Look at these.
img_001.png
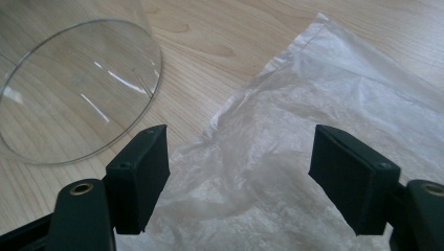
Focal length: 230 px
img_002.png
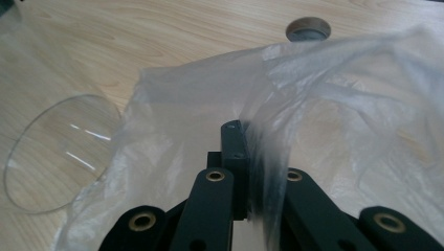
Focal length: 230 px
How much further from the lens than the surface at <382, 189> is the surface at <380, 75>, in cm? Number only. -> 4.3
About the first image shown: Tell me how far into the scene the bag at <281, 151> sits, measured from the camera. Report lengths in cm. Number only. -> 13.5
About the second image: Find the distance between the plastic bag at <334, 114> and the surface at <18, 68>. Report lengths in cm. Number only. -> 44.2
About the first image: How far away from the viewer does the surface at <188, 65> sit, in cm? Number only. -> 17.6
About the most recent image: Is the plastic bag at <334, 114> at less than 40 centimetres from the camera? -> yes
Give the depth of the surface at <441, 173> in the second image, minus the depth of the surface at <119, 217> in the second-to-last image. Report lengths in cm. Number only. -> 10.0
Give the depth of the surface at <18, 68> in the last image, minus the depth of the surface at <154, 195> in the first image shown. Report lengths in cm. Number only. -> 26.3
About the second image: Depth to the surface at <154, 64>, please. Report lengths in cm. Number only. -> 28.6
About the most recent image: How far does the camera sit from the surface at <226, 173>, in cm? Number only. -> 7.3
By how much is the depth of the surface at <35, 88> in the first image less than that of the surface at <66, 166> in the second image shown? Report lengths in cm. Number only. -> 4.8
